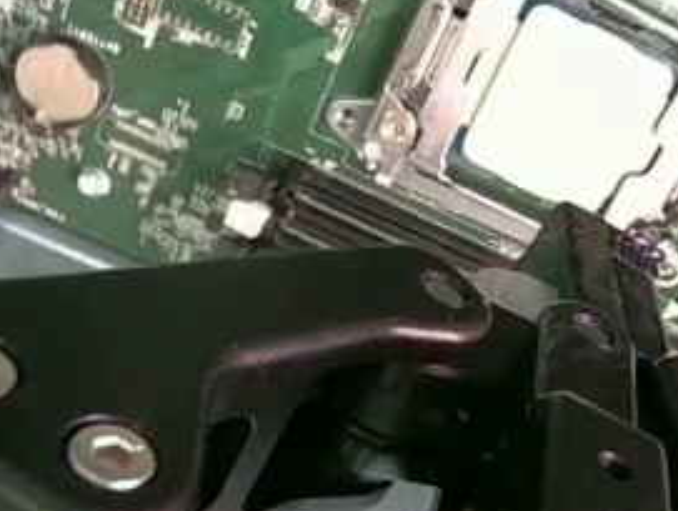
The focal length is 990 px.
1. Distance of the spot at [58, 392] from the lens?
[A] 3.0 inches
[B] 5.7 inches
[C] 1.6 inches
A
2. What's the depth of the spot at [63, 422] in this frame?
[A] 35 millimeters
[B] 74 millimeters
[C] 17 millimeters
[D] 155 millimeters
B
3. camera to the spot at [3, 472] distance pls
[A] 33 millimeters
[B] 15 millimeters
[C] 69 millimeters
C
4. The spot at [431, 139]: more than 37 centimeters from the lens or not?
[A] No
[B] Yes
A
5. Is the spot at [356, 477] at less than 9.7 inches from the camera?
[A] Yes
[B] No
A
